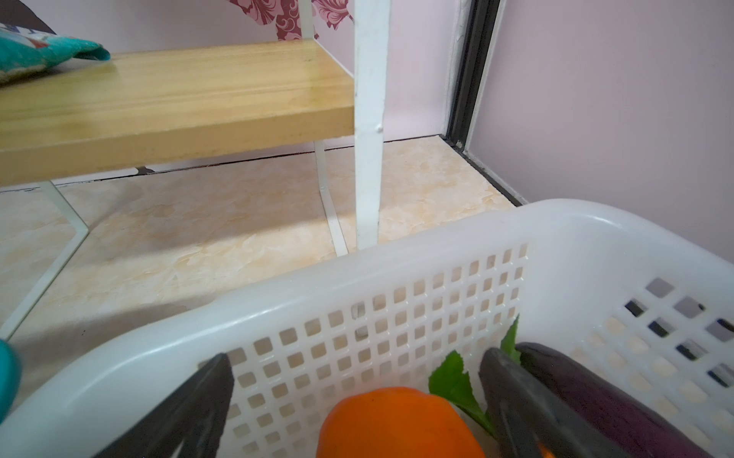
Q1. Relative to the camera, is the point at (123,308) farther off than the point at (158,66)?
(A) No
(B) Yes
A1. B

Q2. What distance separates the point at (646,376) from the camera?
(A) 1.1 inches
(B) 0.5 inches
(C) 2.3 inches
(D) 4.8 inches
A2. D

Q3. How far into the scene is the point at (54,18), counting from the camera?
(A) 2.9 inches
(B) 26.5 inches
(C) 12.7 inches
(D) 6.1 inches
A3. C

